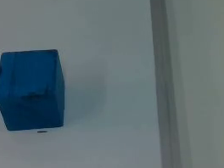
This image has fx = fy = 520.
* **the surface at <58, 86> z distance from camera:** 17.7 inches
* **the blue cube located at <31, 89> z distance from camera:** 16.7 inches
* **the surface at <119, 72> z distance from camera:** 19.6 inches
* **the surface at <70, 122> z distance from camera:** 18.3 inches
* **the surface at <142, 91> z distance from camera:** 18.9 inches
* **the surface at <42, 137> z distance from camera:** 17.9 inches
